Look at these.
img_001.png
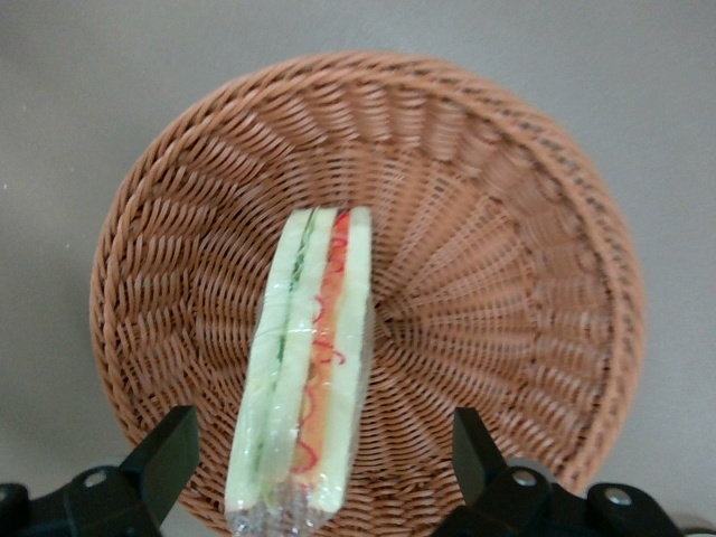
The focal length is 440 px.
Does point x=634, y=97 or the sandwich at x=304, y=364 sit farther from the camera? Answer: point x=634, y=97
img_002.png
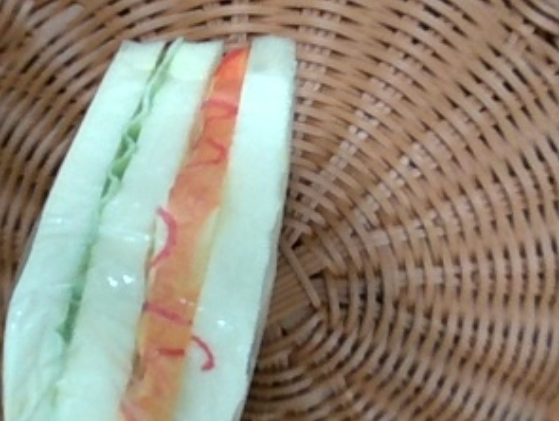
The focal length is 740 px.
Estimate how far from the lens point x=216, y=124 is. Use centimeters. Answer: 17 centimeters
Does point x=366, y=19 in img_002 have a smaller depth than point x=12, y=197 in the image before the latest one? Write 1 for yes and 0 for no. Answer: 1
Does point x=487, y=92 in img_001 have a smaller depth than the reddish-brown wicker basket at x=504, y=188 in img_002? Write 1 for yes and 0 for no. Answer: 1
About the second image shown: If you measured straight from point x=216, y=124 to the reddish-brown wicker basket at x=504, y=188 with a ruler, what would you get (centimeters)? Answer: 10 centimeters
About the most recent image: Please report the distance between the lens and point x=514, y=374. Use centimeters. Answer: 24 centimeters
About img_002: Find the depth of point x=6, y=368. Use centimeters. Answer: 13 centimeters
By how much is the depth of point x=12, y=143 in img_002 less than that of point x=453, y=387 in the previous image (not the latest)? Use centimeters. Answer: 4 centimeters
